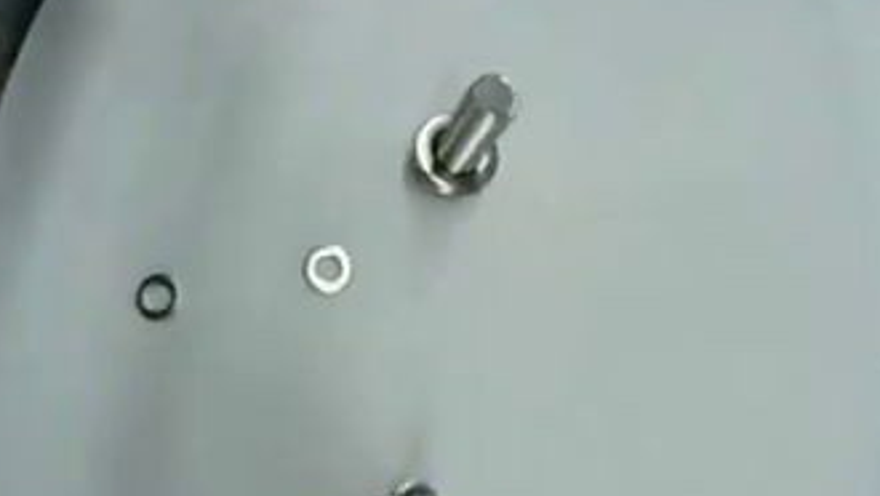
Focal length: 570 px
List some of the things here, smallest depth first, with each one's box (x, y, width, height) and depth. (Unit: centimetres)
1. silver metal bolt: [411, 75, 106, 122], 21.4 cm
2. dark metal ring: [136, 272, 43, 48], 22.1 cm
3. silver metal washer: [413, 112, 86, 85], 22.7 cm
4. silver metal washer: [304, 245, 48, 51], 23.1 cm

